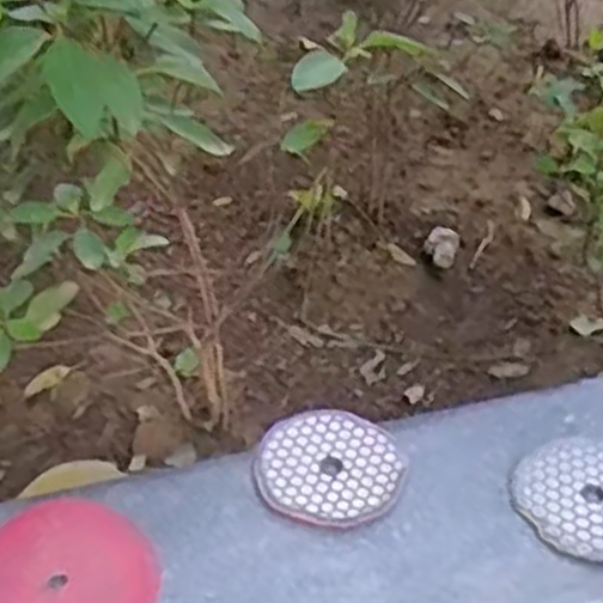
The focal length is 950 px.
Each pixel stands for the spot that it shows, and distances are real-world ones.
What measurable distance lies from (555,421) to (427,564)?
137 millimetres

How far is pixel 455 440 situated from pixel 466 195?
0.429 meters

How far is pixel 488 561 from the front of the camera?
19.28 inches

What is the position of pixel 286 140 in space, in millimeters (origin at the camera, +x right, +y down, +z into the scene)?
(-16, -176, 1027)

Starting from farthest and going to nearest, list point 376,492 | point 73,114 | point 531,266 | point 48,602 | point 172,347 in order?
point 531,266 → point 172,347 → point 376,492 → point 48,602 → point 73,114

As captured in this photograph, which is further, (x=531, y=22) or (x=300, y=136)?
(x=531, y=22)

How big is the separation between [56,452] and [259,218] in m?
0.342

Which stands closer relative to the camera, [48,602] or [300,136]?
[48,602]

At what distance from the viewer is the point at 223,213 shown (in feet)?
3.065

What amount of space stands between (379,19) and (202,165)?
0.521m

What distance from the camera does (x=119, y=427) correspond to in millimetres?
690

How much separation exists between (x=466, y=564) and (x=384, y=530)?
0.046 metres

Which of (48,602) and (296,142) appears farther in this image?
(296,142)

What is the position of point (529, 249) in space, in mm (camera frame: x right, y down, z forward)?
(212, -48, 871)

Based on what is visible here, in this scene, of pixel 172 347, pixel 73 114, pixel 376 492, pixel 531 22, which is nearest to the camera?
pixel 73 114

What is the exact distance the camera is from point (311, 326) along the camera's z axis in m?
0.800

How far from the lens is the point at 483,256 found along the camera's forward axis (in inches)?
33.86

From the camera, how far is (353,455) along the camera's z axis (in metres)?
0.547

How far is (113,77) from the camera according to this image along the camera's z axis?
40.0 cm

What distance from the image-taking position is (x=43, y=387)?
73.0 centimetres

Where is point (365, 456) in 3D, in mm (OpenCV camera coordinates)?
(37, 89, 546)

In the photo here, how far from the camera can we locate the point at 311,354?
77.4cm

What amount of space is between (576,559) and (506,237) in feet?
1.443
